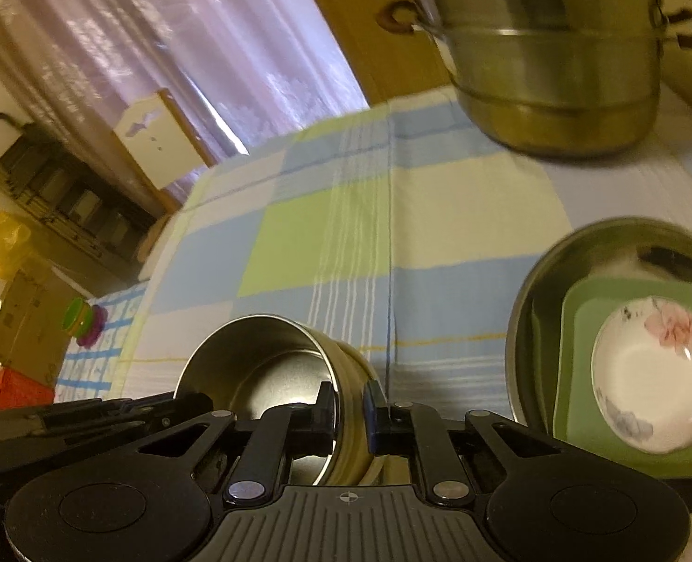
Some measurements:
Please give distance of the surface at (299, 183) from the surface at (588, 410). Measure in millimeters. 427 millimeters.
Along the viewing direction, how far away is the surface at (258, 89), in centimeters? 132.6 centimeters.
